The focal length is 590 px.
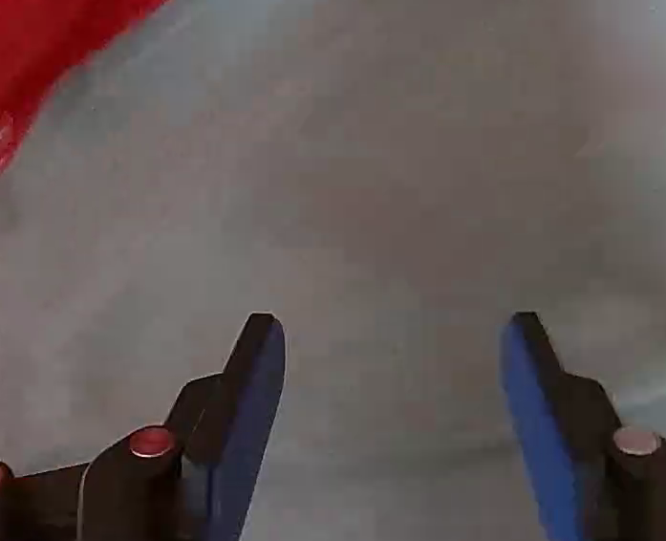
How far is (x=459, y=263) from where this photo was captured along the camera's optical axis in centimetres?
17.2

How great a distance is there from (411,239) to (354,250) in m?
0.021

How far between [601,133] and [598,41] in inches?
1.10

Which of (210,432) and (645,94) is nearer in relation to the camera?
(210,432)

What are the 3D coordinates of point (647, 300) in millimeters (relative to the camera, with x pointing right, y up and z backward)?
(81, -10, -138)

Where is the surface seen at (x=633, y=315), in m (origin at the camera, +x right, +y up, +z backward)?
(0.078, -0.014, -0.140)

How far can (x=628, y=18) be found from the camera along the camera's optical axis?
5.53 inches

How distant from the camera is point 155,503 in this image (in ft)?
0.243

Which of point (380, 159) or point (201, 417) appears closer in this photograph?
point (201, 417)

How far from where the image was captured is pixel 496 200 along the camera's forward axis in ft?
0.541

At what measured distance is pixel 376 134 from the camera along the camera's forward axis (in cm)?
19.0

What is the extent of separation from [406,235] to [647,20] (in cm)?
9.8

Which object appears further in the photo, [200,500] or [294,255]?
[294,255]

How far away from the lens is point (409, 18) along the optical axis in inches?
7.23

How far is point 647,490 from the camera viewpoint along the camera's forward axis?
6.6 cm

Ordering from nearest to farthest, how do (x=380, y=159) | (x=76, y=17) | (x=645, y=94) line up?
(x=645, y=94) < (x=380, y=159) < (x=76, y=17)

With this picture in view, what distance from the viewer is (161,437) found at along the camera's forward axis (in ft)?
0.277

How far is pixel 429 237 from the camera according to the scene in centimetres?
17.7

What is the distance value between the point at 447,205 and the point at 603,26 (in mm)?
72

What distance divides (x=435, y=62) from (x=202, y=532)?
15.6 cm

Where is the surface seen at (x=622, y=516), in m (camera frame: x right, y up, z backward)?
(0.038, -0.035, -0.068)

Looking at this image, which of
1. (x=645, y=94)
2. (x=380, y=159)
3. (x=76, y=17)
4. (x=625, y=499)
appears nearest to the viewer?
(x=625, y=499)

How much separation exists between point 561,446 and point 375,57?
15.0 cm
